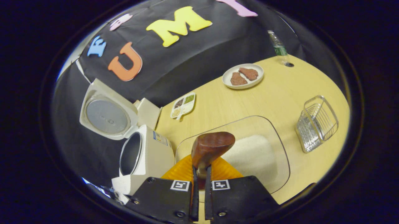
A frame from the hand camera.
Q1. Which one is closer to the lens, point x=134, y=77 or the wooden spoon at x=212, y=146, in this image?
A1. The wooden spoon at x=212, y=146.

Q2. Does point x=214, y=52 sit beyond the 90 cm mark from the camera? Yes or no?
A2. No.

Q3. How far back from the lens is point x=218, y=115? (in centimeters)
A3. 35.7 cm.

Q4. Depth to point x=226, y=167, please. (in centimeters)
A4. 9.5 cm.

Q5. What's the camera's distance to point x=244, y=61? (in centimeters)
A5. 52.1 cm.

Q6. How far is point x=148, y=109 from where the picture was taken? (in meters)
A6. 0.565 m.

